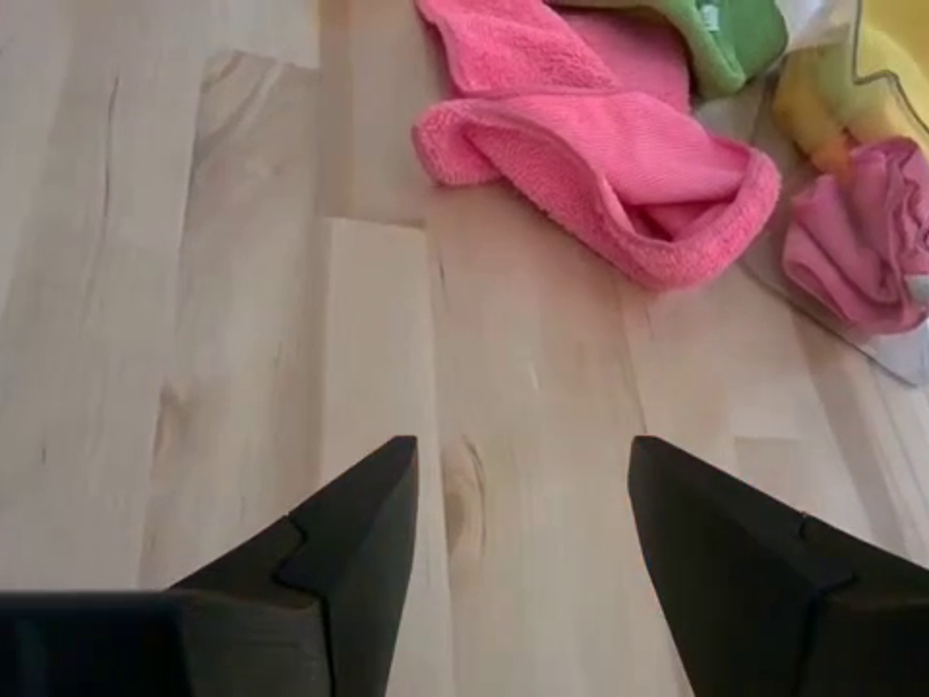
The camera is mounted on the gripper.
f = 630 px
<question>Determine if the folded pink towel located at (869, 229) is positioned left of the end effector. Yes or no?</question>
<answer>No.</answer>
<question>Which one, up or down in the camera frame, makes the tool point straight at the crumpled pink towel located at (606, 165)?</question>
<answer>Shift up.</answer>
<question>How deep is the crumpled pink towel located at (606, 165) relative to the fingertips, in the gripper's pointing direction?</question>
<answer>The crumpled pink towel located at (606, 165) is 7 inches ahead.</answer>
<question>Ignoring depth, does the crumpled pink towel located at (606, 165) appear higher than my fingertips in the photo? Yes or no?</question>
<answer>Yes.</answer>
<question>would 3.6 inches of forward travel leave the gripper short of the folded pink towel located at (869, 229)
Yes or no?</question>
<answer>Yes.</answer>
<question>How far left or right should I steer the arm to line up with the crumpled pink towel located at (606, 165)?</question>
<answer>It's 2 inches right.</answer>
